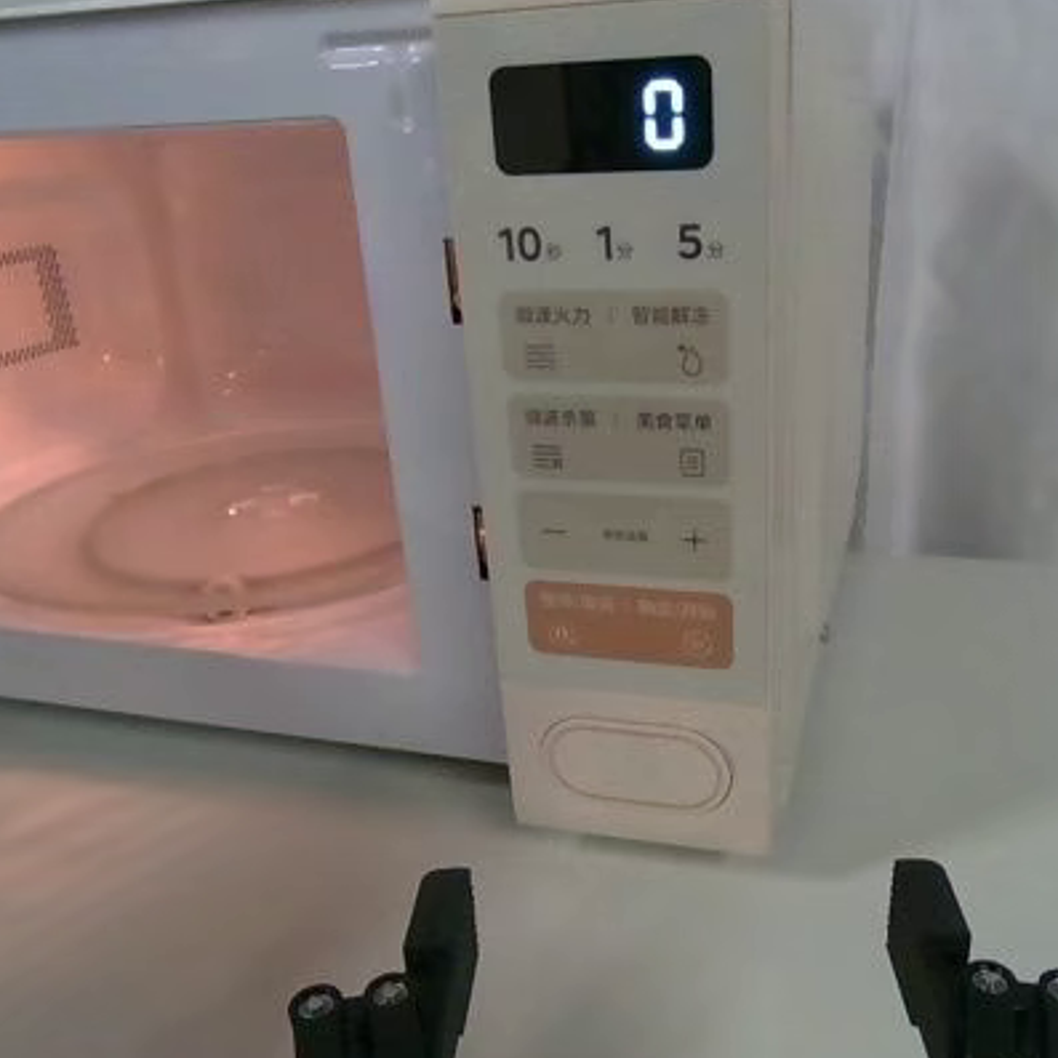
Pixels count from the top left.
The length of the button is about 0.056 m.
